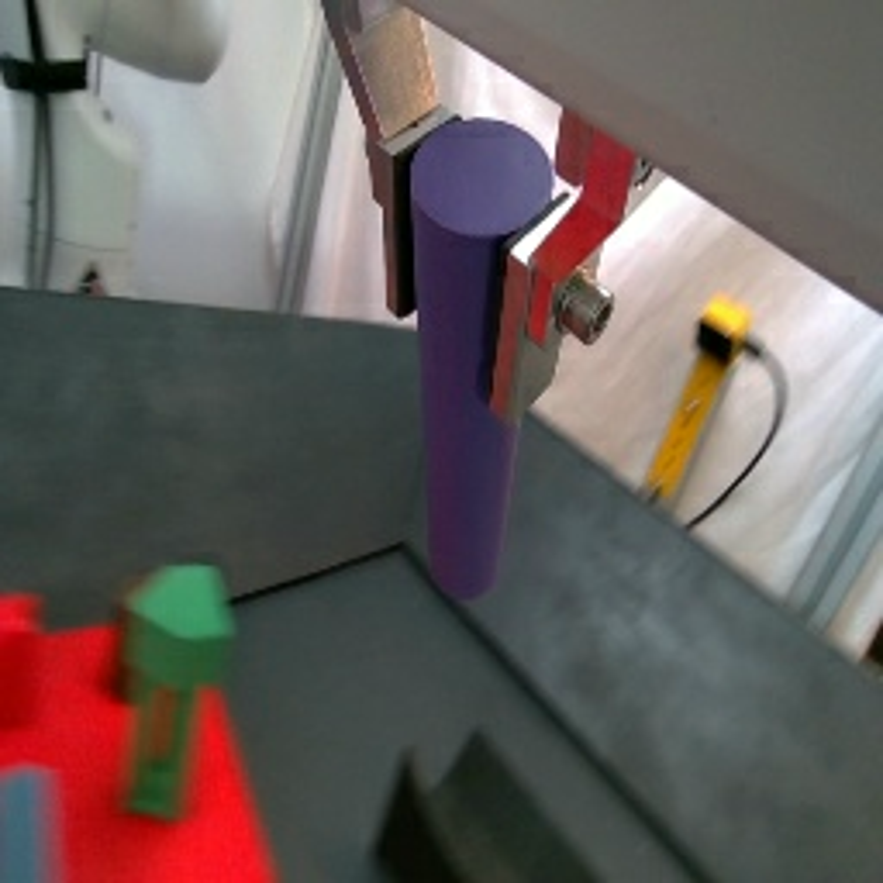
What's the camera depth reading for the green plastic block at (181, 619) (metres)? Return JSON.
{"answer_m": 0.247}
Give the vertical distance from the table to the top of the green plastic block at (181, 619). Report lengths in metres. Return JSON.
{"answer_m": 0.153}
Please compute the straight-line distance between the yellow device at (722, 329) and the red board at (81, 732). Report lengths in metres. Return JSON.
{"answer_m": 0.604}
